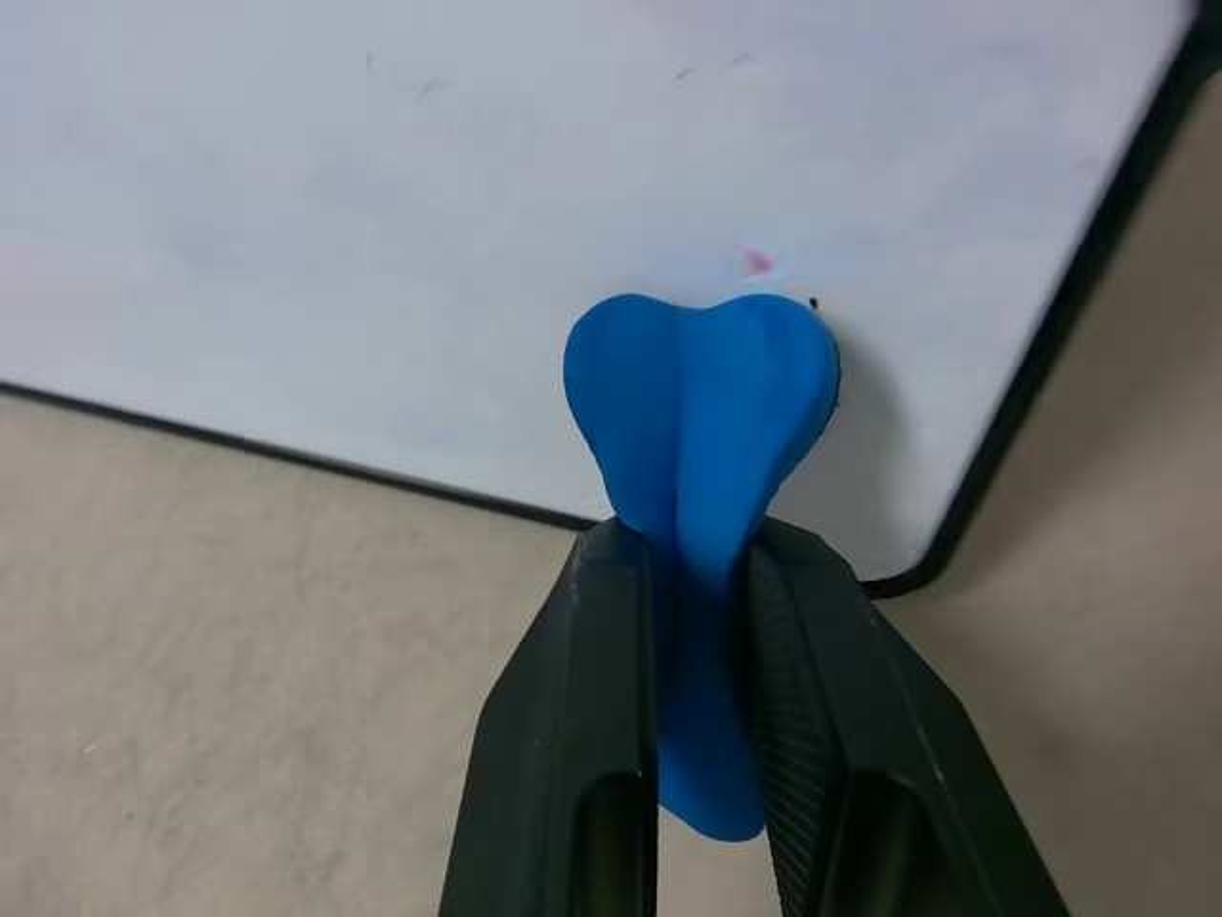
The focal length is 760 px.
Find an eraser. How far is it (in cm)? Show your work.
Position in the image: (703, 442)
Endpoints: (701, 308), (701, 831)
Size in the image = 831 - 308 = 523 px
True size ≈ 6.7 cm
Distance from the camera = focal length * true size / size in the image = 760 * 6.7 / 523 = 9.7 cm
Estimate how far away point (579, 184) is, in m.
0.099
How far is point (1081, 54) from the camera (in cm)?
7.4
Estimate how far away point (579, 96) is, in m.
0.092
